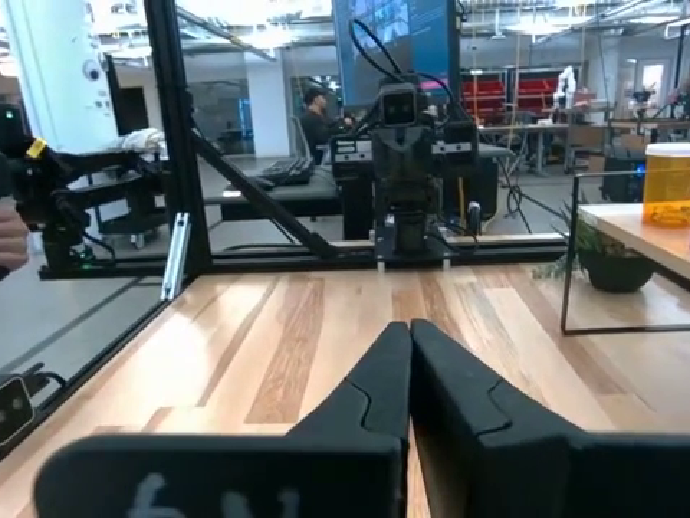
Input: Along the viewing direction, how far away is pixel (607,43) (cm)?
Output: 430.8 centimetres
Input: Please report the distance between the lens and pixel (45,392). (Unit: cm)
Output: 46.9 centimetres
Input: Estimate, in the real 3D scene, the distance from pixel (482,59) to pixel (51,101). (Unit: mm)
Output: 3767 millimetres
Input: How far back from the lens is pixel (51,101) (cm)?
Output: 379.2 centimetres
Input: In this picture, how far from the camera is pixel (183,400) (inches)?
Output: 17.5 inches
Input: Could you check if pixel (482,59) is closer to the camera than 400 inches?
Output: yes
